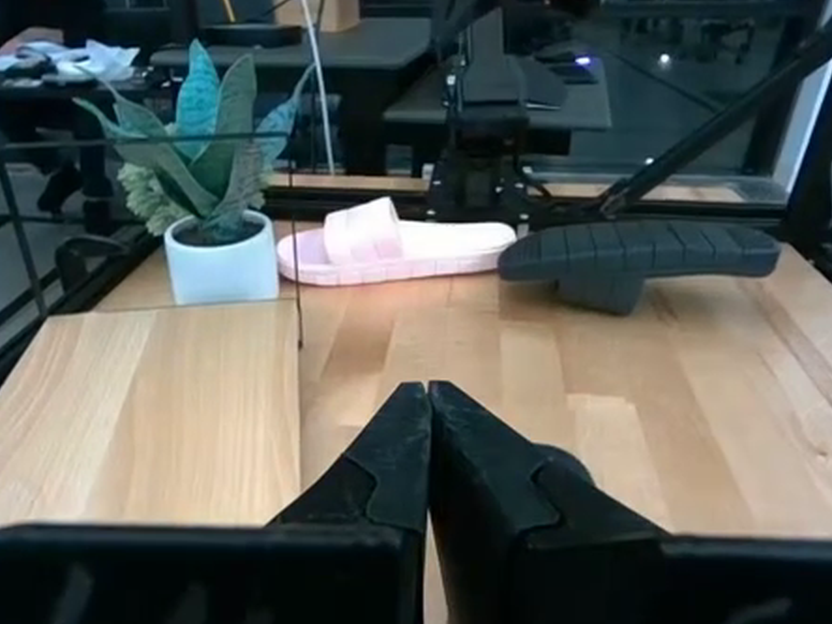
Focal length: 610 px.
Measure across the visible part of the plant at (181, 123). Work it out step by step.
Real span ≈ 17.9 cm
Endpoints: (153, 233), (201, 48)
Span in pixels = √((201 - 153)² + (233 - 48)²) = 191 px
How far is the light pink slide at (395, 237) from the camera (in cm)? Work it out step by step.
Real span ≈ 7.5 cm
Endpoints: (392, 205), (399, 278)
Span in pixels = √((399 - 392)² + (278 - 205)²) = 73 px
Distance from the camera = focal length × real span / span in pixels = 610 × 7.5 / 73 = 62.7 cm
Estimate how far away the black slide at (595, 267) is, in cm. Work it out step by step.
Real span ≈ 23.2 cm
Endpoints: (499, 267), (772, 267)
Span in pixels = 772 - 499 = 273 px
Distance from the camera = focal length × real span / span in pixels = 610 × 23.2 / 273 = 51.8 cm
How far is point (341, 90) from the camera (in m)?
1.075
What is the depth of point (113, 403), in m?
0.378
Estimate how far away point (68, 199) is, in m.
2.860
